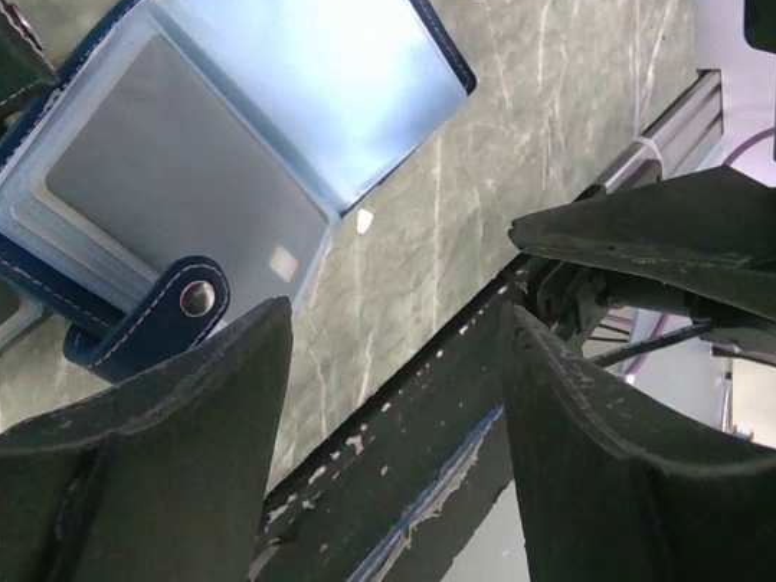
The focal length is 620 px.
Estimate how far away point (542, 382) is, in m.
0.097
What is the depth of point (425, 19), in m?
0.215
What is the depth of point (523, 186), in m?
0.346
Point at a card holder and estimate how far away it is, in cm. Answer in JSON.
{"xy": [284, 19], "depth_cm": 18.9}
